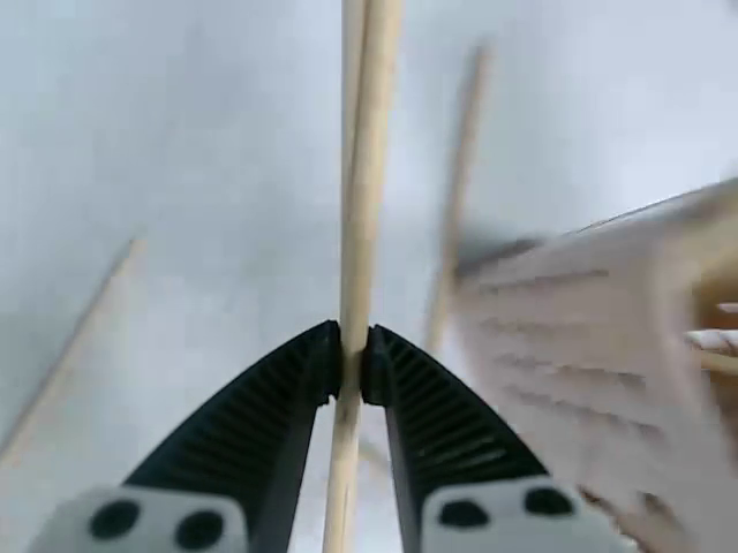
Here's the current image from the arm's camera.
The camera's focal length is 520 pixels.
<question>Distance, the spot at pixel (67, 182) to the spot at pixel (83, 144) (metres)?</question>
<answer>They're about 0.020 m apart.</answer>
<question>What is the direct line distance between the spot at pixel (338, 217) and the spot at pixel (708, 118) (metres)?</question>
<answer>Around 0.226 m, point to point.</answer>
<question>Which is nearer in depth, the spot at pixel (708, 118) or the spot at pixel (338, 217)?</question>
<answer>Pretty sure it's the spot at pixel (338, 217).</answer>
